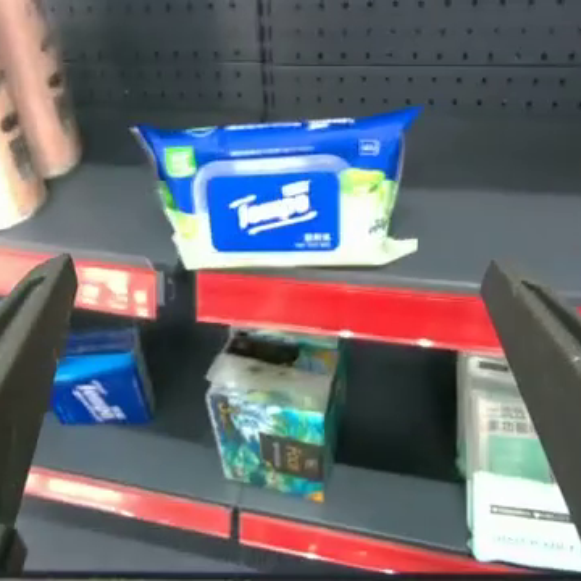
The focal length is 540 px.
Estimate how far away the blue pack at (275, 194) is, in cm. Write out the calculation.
Physical size ≈ 17.1 cm
Edge pixels: (162, 202), (397, 186)
Apparent size = sqrt((397 - 162)^2 + (202 - 186)^2) = 236 px
Distance = focal length * physical size / apparent size = 540 * 17.1 / 236 = 39.1 cm
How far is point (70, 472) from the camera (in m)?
0.725
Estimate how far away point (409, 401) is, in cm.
78.5
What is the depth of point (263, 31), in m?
0.575
